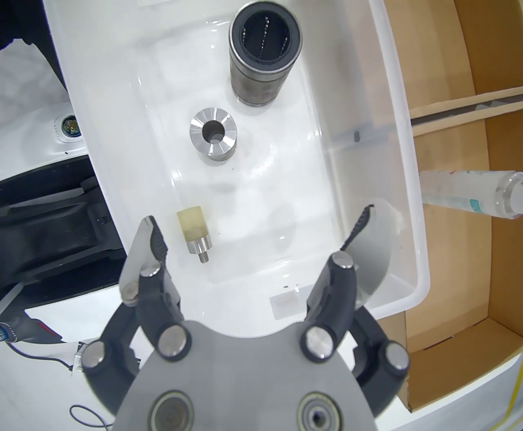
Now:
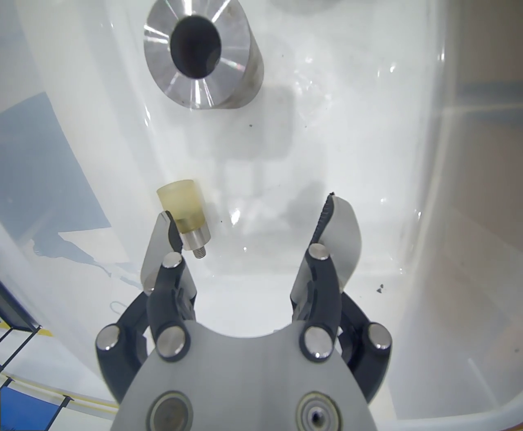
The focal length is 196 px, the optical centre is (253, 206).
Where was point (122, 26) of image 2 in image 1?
[156, 122]
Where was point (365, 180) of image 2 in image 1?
[301, 191]
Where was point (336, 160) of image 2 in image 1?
[283, 182]
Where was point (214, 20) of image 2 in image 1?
[222, 122]
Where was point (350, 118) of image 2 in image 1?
[285, 159]
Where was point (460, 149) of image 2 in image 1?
[341, 165]
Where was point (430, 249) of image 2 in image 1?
[351, 226]
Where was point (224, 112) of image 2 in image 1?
[218, 162]
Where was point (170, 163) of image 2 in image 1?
[182, 197]
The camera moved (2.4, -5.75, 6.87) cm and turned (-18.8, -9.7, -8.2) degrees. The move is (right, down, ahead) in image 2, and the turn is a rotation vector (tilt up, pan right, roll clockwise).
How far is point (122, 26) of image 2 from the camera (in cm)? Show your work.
Same point in image 1: (156, 122)
Lens distortion: too large to triangulate
Estimated depth ≈ 10.2 cm
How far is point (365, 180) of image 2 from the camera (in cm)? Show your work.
Same point in image 1: (301, 191)
Lens distortion: small
With the camera's turn undone = (301, 191) rotated by (18.8, 9.7, 8.2) degrees = (351, 130)
Disparity in y = 130 - 180 = -50 px
Pixels from centre = 130 - 206 = -76 px
Depth = (focal length · move down - pixels from centre · move ahead) / disparity = (196 · (-5.75) - (-76) · 6.87) / (-50) = (-1127 - (-522.12)) / (-50) = -604.88 / (-50) = 12.1 cm
